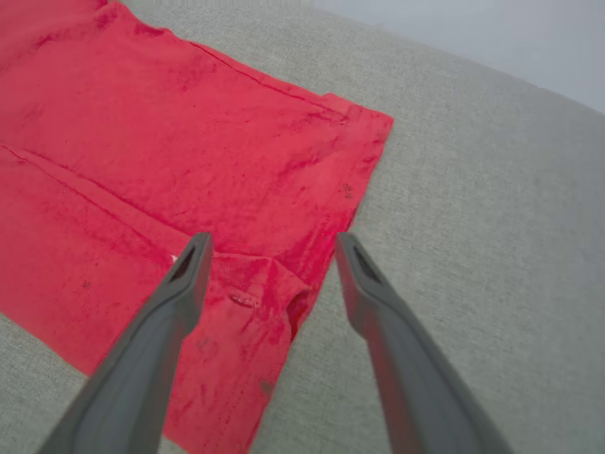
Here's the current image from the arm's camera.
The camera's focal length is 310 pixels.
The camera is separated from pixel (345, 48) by 290 millimetres.
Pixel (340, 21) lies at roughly 317 millimetres from the camera.
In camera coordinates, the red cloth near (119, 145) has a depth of 200 millimetres.
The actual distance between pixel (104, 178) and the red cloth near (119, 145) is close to 27 millimetres.
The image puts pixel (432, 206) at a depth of 227 millimetres.
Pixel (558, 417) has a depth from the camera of 188 millimetres.
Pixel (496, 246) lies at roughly 224 millimetres from the camera.
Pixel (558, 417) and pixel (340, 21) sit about 365 millimetres from each other.
